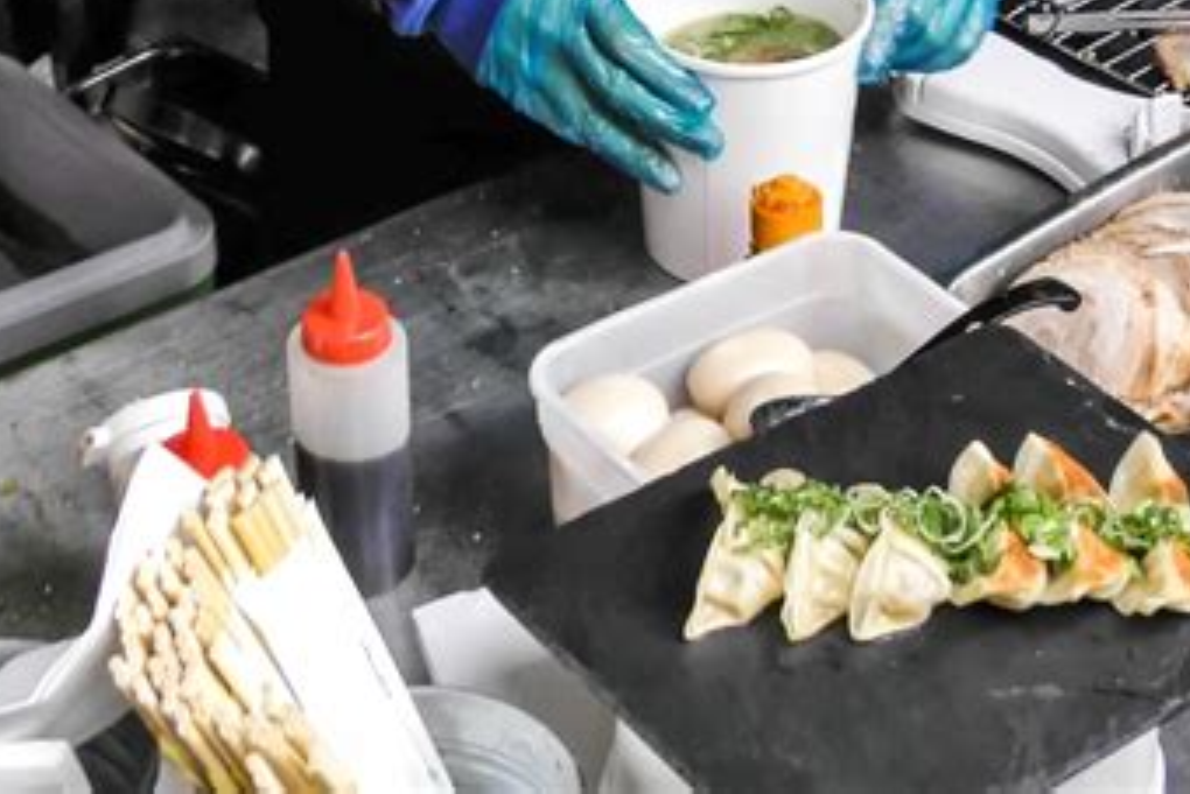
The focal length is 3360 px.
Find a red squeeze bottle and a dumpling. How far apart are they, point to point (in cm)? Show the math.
Red squeeze bottle: at (355, 424), depth ≈ 139.4 cm
Dumpling: at (736, 564), depth ≈ 128.6 cm
Offset in the image plane ≈ 16.3 cm
Depth offset = 139.4 - 128.6 = 10.8 cm
Straight-line distance = sqrt(offset in the image plane^2 + depth offset^2) = sqrt(16.3^2 + 10.8^2) = 19.6 cm
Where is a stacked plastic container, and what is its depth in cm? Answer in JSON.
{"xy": [719, 309], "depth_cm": 148.6}
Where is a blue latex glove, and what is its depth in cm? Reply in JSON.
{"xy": [596, 57], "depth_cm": 158.6}
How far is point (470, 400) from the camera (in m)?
1.555
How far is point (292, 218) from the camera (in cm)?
213.5
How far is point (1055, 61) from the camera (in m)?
1.749
